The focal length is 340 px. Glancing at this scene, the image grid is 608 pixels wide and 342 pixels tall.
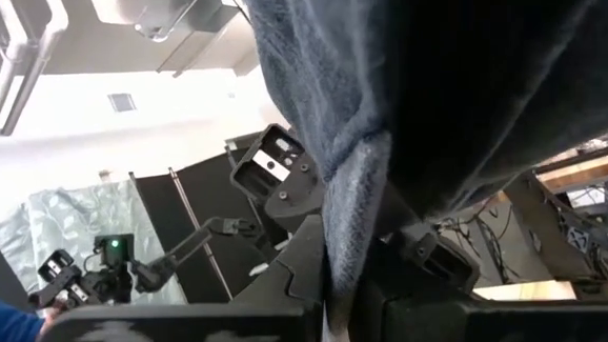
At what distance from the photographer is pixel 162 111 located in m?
3.595

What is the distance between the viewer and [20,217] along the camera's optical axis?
194.6 cm

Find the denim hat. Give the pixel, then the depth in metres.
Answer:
(352, 216), 0.068 metres

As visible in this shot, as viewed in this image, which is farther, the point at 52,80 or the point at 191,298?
the point at 52,80

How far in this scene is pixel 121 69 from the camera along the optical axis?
357.7 cm

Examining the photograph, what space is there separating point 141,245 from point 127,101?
180.3 centimetres

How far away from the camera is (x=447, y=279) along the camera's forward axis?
9.17 inches

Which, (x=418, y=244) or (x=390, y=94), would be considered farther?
(x=418, y=244)

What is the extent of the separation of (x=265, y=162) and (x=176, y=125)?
142.99 inches

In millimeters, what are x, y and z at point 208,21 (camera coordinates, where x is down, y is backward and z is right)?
(-1097, -2519, -699)

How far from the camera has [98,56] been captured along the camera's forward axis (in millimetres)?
3247

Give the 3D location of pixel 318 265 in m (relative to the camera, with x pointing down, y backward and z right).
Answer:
(0.020, -0.073, 0.003)

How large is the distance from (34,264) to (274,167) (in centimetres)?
230.6

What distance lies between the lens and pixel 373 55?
61 millimetres

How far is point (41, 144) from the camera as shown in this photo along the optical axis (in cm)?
298.6

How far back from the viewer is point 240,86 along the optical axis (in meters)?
4.113

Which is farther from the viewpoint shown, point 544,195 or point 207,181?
point 207,181

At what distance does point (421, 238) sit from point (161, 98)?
12.684 ft
